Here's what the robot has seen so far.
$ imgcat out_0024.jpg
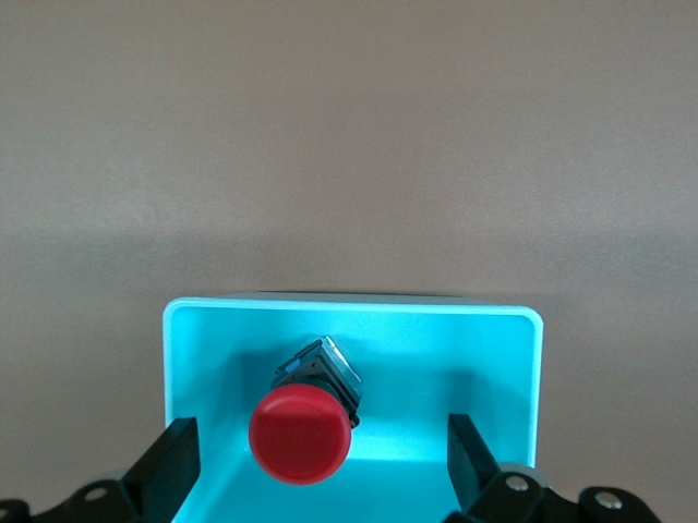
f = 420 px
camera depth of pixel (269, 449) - 155 mm.
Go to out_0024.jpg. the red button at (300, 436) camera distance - 154 mm.
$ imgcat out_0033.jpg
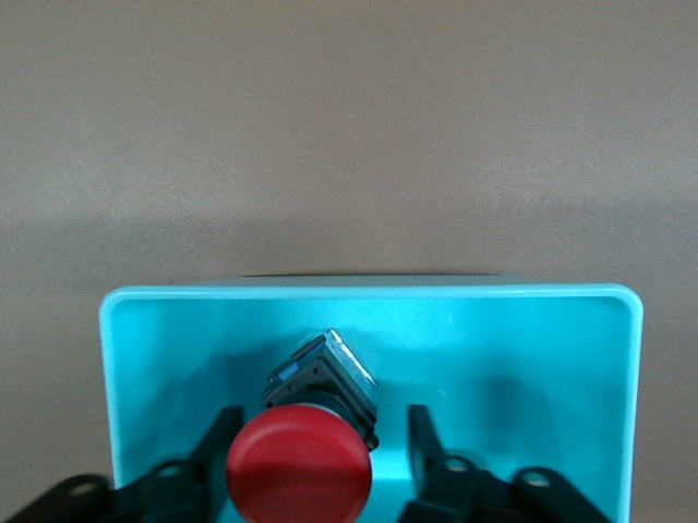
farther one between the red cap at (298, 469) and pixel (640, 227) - Pixel (640, 227).
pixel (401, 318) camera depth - 185 mm.
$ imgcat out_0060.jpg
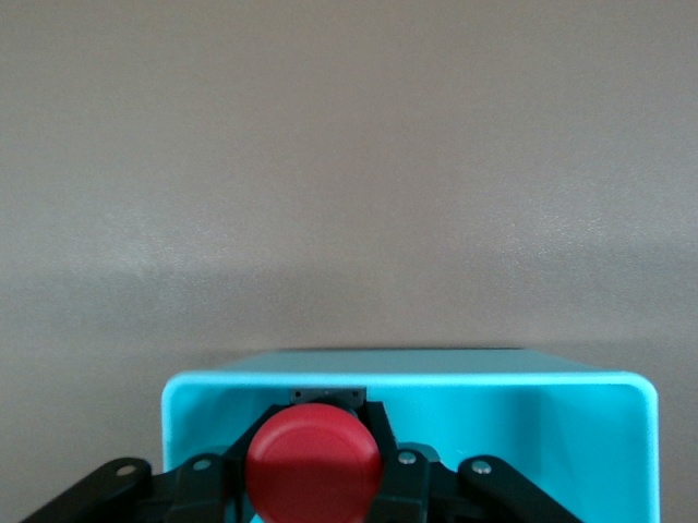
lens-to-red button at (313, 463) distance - 113 mm.
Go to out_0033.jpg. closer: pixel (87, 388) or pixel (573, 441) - Pixel (573, 441).
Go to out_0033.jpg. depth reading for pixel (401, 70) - 175 mm.
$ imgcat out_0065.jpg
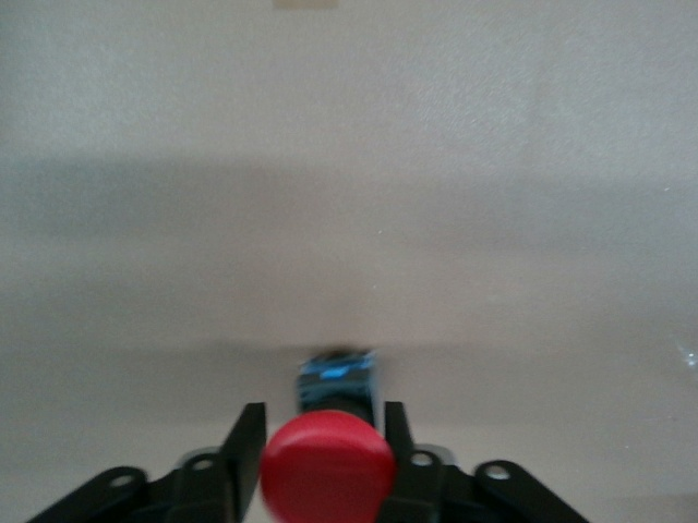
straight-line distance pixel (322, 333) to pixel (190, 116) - 102 mm.
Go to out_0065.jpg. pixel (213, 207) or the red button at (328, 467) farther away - Pixel (213, 207).
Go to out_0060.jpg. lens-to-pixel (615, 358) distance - 188 mm.
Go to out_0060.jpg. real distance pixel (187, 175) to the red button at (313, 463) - 151 mm.
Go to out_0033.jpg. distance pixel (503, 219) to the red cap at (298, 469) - 129 mm.
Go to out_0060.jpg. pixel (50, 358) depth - 211 mm.
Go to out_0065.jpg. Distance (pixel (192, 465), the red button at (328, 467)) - 38 mm.
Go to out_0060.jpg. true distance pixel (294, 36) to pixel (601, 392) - 197 mm.
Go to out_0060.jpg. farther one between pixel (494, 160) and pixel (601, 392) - Pixel (494, 160).
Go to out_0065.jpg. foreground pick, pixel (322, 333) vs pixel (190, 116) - Pixel (190, 116).
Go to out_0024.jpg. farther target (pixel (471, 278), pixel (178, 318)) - Pixel (471, 278).
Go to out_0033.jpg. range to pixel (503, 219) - 180 mm.
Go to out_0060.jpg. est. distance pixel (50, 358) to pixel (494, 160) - 238 mm.
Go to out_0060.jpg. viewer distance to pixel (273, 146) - 202 mm.
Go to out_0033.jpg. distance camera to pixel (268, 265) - 186 mm.
